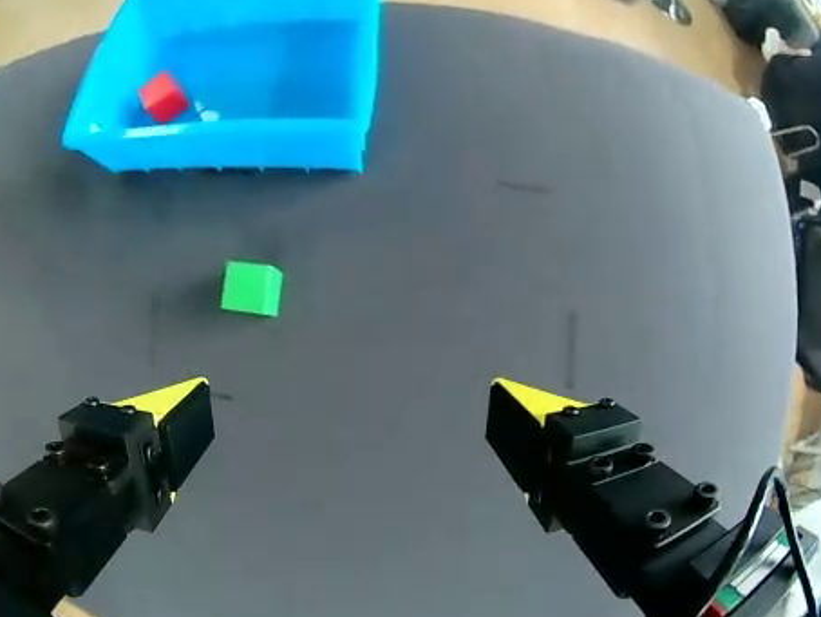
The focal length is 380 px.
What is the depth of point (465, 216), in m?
0.259
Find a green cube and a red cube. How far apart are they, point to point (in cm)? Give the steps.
Green cube: pixel (252, 284), depth ≈ 22.7 cm
Red cube: pixel (163, 102), depth ≈ 26.0 cm
Offset in the image plane ≈ 16.7 cm
Depth offset = 26.0 - 22.7 = 3.3 cm
Straight-line distance = √(offset in the image plane² + depth offset²) = √(16.7² + 3.3²) = 17.0 cm
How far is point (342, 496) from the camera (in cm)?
22.4
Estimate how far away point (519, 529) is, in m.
0.211
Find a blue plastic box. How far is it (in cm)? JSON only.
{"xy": [268, 40], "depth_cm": 29.6}
